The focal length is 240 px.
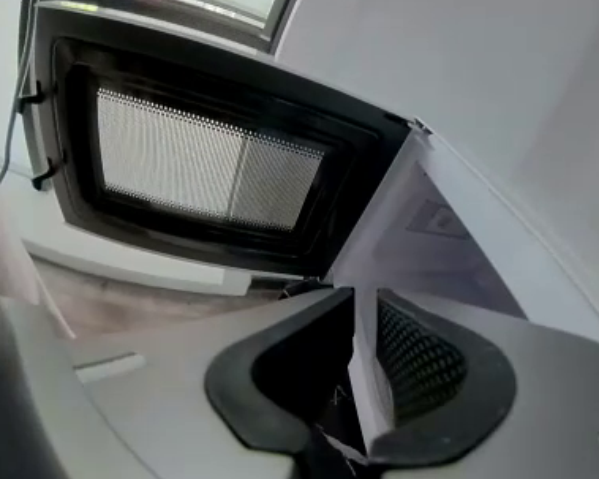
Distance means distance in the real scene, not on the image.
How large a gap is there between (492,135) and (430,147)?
482 millimetres

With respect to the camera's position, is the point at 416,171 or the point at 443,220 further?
the point at 443,220

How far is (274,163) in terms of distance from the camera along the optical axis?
0.22 meters

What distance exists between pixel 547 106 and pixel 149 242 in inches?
33.35

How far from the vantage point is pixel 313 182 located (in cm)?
23.2

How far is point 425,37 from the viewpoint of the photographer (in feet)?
1.17

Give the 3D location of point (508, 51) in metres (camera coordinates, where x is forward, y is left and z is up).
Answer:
(0.301, -0.482, 0.429)

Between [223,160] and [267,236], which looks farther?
[267,236]

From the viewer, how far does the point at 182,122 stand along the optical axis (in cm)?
18.9

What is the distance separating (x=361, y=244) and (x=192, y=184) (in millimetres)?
193

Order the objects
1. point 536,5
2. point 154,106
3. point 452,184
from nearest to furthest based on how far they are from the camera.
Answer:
1. point 452,184
2. point 154,106
3. point 536,5

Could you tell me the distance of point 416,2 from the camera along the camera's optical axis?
29.9 centimetres

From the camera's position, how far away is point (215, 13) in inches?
20.90

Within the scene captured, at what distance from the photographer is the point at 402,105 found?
0.49m

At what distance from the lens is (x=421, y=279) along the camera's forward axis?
0.32 metres

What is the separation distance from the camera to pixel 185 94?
0.16m

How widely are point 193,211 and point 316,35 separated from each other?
0.40 meters

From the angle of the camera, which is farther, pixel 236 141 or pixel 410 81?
pixel 410 81

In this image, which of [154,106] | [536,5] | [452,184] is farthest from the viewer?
[536,5]

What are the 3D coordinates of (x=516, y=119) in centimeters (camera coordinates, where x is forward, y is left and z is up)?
(37.4, -52.5, 27.1)

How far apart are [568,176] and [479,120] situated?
30.3 centimetres

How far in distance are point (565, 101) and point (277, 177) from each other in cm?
72.4

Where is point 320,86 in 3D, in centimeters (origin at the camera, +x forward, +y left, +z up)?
(14.8, -1.0, 10.9)
